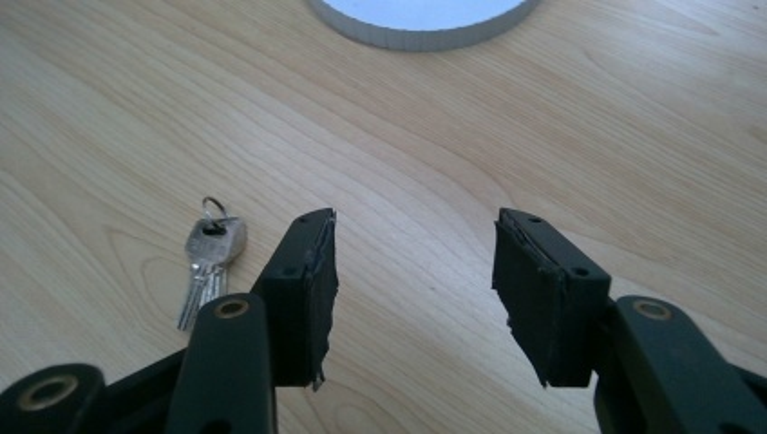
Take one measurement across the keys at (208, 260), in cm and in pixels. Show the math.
Physical size ≈ 5.7 cm
Edge pixels: (181, 329), (227, 215)
Apparent size = √((227 - 181)² + (329 - 215)²) = 123 px
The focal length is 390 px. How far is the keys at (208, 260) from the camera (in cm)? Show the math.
Depth = focal length · physical size / apparent size = 390 · 5.7 / 123 = 18.1 cm
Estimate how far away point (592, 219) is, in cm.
18.9
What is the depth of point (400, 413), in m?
0.165
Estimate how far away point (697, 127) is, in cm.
20.2
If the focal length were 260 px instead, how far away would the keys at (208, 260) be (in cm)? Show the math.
Depth = focal length · physical size / apparent size = 260 · 5.7 / 123 = 12.0 cm
